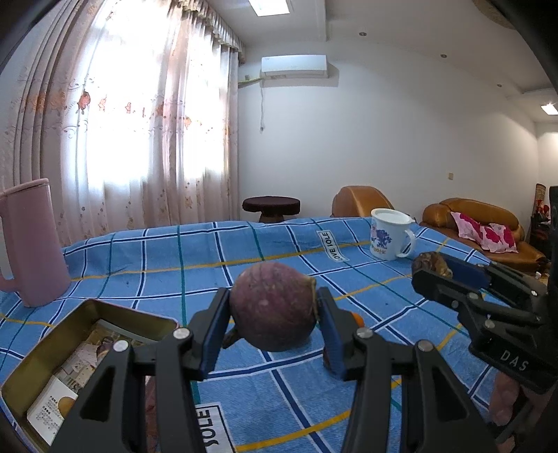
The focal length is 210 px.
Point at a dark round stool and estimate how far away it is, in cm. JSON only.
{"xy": [272, 208], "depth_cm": 208.6}
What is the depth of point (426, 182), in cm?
213.3
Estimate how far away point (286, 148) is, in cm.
239.5
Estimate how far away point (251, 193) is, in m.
2.620
